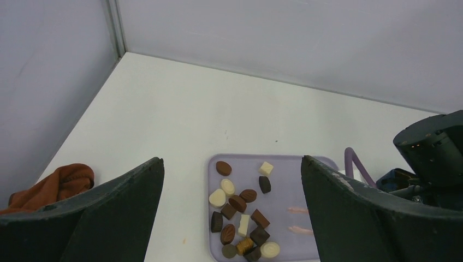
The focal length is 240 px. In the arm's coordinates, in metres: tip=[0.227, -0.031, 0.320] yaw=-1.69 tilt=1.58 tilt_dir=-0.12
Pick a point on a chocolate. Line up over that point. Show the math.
Chocolate: at (243, 227)
Spot straight below the gripper: below the picture
Error right in the picture ≈ 0.070 m
Error up in the picture ≈ 0.058 m
Picture right, in the arm's axes = (cos(yaw), sin(yaw)) = (cos(-1.69), sin(-1.69)) = (-0.119, -0.993)
Picture up, in the arm's axes = (-sin(yaw), cos(yaw)) = (0.993, -0.119)
Move = error right × picture right + error up × picture up = 0.070 × (-0.119, -0.993) + 0.058 × (0.993, -0.119) = (0.049, -0.076) m
Goal = tip + move = (0.227, -0.031) + (0.049, -0.076) = (0.276, -0.107) m
Distance to move = √(0.049² + (-0.076)²) = 0.090 m
Lined up before moving (within 0.02 m)? 0.090 ≥ 0.02, so no
